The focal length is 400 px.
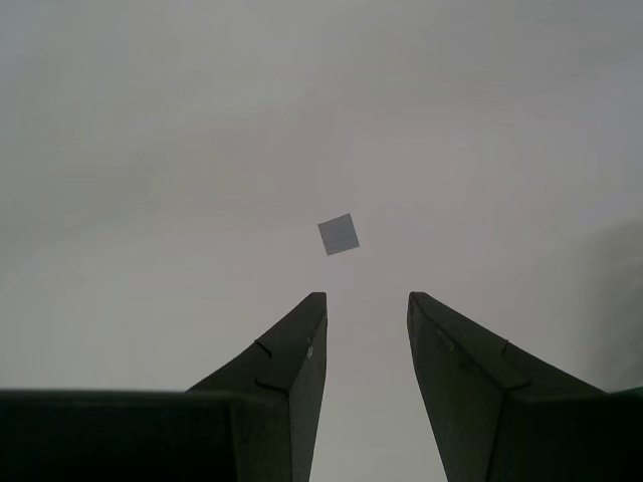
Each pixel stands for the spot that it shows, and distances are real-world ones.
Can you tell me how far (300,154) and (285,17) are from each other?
0.338ft

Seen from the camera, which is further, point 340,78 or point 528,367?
point 340,78

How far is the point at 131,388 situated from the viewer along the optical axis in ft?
0.876

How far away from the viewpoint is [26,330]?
0.274m

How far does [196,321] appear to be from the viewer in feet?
0.875

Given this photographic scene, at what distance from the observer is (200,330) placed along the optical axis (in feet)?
0.872

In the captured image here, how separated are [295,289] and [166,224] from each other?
103 mm

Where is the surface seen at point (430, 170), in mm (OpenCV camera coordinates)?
(68, -50, 266)

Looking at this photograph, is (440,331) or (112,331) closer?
(440,331)

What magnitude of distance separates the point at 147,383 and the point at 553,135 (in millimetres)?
319

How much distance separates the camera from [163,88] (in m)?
0.286

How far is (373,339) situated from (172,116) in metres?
0.211

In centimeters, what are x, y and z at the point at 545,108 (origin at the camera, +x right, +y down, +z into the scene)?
(14.5, -9.2, 26.4)

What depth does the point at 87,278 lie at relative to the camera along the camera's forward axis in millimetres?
275

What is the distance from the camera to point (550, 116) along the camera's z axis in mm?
263

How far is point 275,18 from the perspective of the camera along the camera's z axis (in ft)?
0.931

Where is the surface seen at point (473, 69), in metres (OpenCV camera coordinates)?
(0.099, -0.120, 0.269)

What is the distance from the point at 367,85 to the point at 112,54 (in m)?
0.193

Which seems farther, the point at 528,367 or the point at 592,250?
the point at 592,250

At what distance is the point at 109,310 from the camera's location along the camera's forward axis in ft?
0.892

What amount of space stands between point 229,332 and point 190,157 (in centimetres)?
12.6
